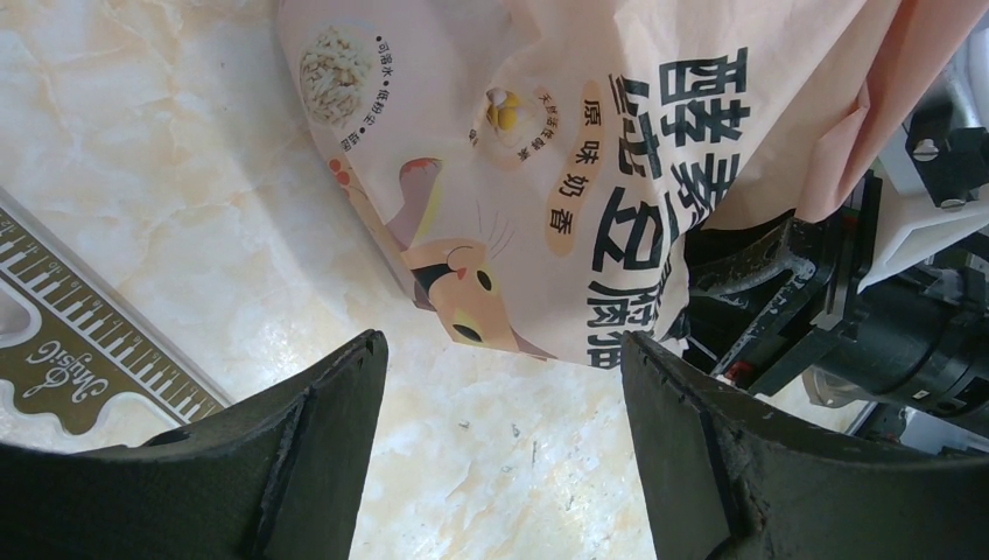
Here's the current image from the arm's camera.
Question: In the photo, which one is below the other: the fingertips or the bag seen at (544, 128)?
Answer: The fingertips

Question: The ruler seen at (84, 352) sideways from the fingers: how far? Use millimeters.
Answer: Left 158 mm

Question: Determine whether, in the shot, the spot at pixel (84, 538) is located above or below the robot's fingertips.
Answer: Below

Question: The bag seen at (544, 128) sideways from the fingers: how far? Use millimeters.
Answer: Right 12 mm

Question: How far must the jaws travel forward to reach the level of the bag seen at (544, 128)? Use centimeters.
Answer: 5.1 cm

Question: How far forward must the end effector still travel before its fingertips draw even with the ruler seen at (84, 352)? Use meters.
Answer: 0.018 m

